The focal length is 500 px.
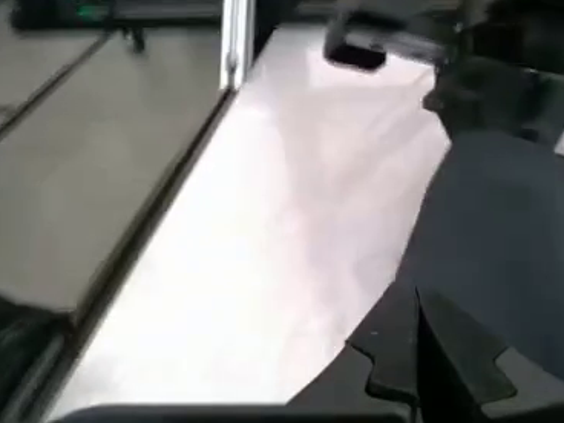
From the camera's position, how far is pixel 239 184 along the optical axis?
12.50 inches

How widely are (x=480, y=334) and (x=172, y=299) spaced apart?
0.205 m

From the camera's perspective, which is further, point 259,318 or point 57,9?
point 57,9

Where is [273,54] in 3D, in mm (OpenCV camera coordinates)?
(-5, -137, 441)

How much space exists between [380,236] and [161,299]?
0.383 feet

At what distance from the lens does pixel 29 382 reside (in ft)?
0.734

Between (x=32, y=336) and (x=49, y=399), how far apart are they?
28 mm

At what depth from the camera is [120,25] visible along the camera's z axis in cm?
52.4

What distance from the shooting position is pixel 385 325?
0.079m

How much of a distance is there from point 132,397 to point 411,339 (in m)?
0.179

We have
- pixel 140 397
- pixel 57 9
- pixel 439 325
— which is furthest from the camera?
pixel 57 9

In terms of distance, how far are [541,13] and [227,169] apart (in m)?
0.204

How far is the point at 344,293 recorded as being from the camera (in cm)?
24.1

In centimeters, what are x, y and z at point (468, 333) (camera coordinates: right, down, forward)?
(2.9, 1.9, 7.4)

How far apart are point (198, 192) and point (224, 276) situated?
7.4 centimetres

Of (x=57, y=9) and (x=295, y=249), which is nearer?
(x=295, y=249)

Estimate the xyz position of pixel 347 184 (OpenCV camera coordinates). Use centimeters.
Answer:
(4.1, -1.6, 30.1)

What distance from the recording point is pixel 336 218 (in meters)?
0.281

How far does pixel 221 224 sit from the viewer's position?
0.964ft

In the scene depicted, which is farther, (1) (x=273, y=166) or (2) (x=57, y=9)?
(2) (x=57, y=9)

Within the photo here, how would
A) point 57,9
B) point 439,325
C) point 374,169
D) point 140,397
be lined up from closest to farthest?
point 439,325, point 140,397, point 374,169, point 57,9

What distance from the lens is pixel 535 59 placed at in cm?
21.0

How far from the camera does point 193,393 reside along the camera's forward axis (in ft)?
0.718
